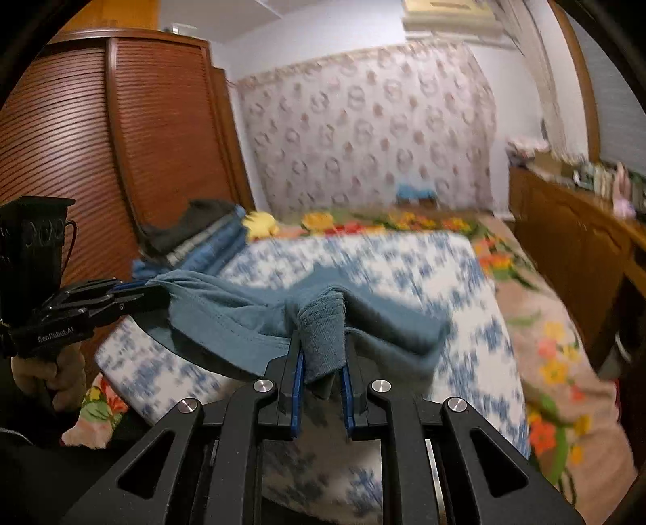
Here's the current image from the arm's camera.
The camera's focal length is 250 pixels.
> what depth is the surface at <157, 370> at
Maybe 13.2 inches.
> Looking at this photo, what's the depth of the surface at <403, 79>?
It's 63.3 inches away.
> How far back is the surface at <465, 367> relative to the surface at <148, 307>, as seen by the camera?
About 3.5 inches further away.
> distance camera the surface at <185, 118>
About 40.5 inches from the camera.
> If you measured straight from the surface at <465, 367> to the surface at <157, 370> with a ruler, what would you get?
I'd say 17.4 inches.
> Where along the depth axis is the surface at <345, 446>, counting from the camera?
Looks like 8.3 inches.
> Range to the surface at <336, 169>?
Around 88.1 inches.
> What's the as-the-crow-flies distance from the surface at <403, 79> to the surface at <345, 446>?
Approximately 96.1 inches.
